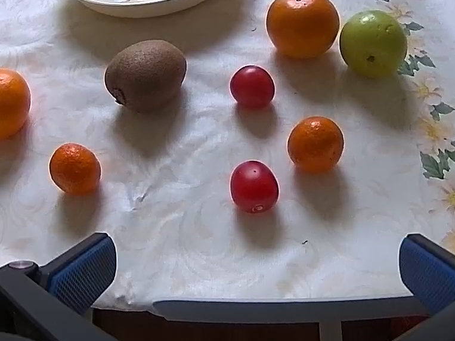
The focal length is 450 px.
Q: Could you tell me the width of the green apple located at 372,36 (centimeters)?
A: 5
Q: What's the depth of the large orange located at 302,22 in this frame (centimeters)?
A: 33
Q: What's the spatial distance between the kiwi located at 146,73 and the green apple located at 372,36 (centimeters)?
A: 17
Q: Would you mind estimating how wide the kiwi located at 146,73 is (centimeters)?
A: 6
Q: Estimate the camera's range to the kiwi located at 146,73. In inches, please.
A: 12
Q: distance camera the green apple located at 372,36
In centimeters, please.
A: 32
